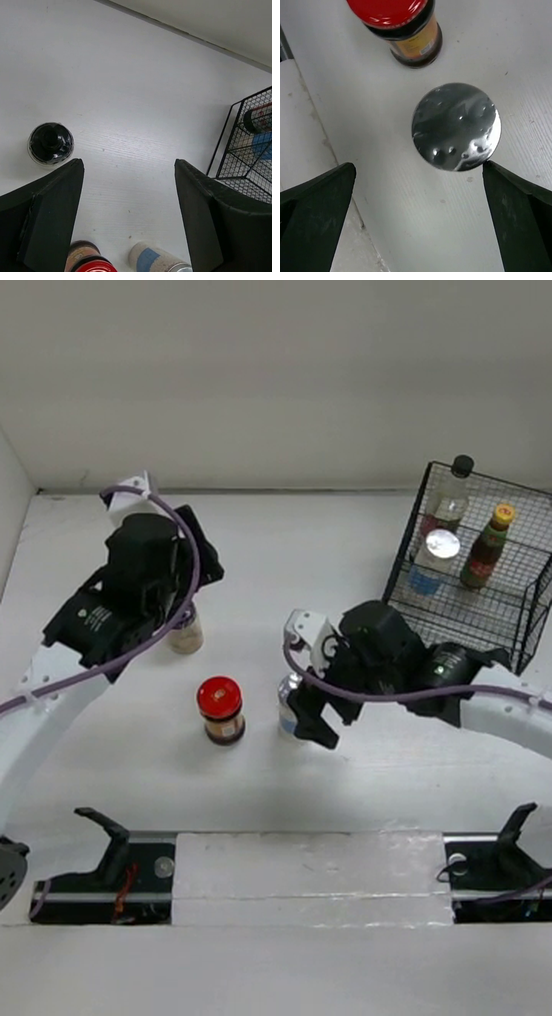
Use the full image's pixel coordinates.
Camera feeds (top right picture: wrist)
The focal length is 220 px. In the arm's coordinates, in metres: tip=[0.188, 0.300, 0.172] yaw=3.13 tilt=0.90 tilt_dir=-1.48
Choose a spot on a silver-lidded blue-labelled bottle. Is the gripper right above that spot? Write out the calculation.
Silver-lidded blue-labelled bottle: pixel (456, 126)
Spot straight below the gripper: (437, 154)
Gap right in the image ≈ 0.026 m
Gap up in the image ≈ 0.025 m
Image right, in the arm's axes = (cos(yaw), sin(yaw)) = (cos(3.13), sin(3.13)) = (-1.000, 0.012)
Image up, in the arm's axes = (-sin(yaw), cos(yaw)) = (-0.012, -1.000)
Move = gap right × image right + gap up × image up = 0.026 × (-1.000, 0.012) + 0.025 × (-0.012, -1.000) = (-0.026, -0.025) m
Target = tip + move = (0.188, 0.300) + (-0.026, -0.025) = (0.162, 0.275) m
Length of the move = √((-0.026)² + (-0.025)²) = 0.036 m
Lined up (within 0.02 m)? 0.036 ≥ 0.02, so no
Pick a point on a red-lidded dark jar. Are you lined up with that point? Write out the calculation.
Red-lidded dark jar: pixel (399, 23)
Spot straight below the gripper: (437, 154)
Gap right in the image ≈ -0.013 m
Gap up in the image ≈ 0.102 m
Image right, in the arm's axes = (cos(yaw), sin(yaw)) = (cos(3.13), sin(3.13)) = (-1.000, 0.012)
Image up, in the arm's axes = (-sin(yaw), cos(yaw)) = (-0.012, -1.000)
Move = gap right × image right + gap up × image up = -0.013 × (-1.000, 0.012) + 0.102 × (-0.012, -1.000) = (0.012, -0.102) m
Target = tip + move = (0.188, 0.300) + (0.012, -0.102) = (0.200, 0.198) m
Length of the move = √(0.012² + (-0.102)²) = 0.103 m
Lined up (within 0.02 m)? 0.103 ≥ 0.02, so no
